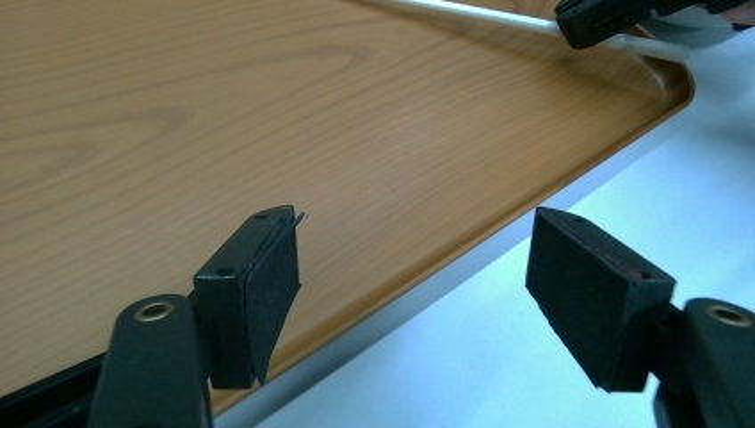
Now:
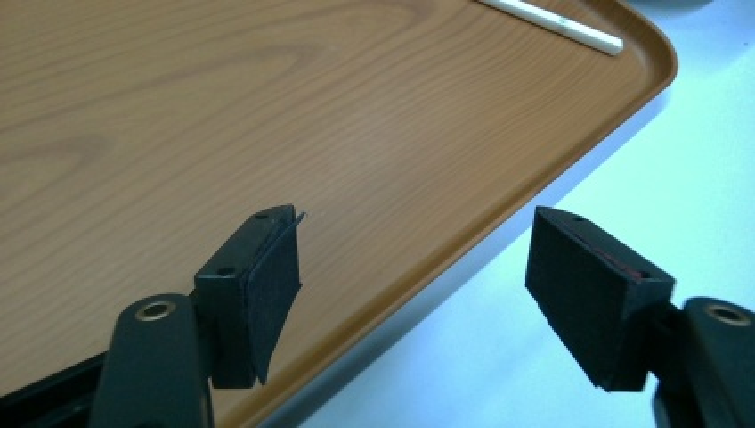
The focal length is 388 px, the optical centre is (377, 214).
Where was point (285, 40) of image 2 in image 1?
[343, 41]
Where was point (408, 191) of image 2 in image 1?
[446, 179]
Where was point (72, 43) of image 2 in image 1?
[160, 30]
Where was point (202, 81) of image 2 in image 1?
[269, 70]
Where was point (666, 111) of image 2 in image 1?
[683, 131]
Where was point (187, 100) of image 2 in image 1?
[256, 85]
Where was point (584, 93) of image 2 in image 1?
[608, 109]
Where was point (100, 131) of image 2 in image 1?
[182, 105]
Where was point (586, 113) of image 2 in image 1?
[609, 126]
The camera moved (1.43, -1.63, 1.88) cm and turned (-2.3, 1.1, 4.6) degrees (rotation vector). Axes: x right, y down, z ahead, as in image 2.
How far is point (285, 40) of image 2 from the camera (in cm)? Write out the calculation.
Same point in image 1: (343, 41)
Lens distortion: small
Corrected for the turn = (343, 41) rotated by (2.3, -1.1, -4.6) degrees = (320, 25)
Parallax in x = 320 - 285 = 35 px
Pixels from centre = 320 - 377 = -57 px
Depth = (focal length * move right - pixels from centre * move ahead) / parallax = (388 * 1.43 - (-57) * 1.88) / 35 = (554.84 - (-107.16)) / 35 = 662 / 35 = 18.9 cm
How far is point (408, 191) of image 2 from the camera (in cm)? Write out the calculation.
Same point in image 1: (446, 179)
Lens distortion: small
Corrected for the turn = (446, 179) rotated by (2.3, -1.1, -4.6) degrees = (435, 158)
Parallax in y = 158 - 191 = -33 px
Pixels from centre = 158 - 214 = -56 px
Depth = (focal length * move down - pixels from centre * move ahead) / parallax = (388 * (-1.63) - (-56) * 1.88) / (-33) = (-632.44 - (-105.28)) / (-33) = -527.16 / (-33) = 16.0 cm
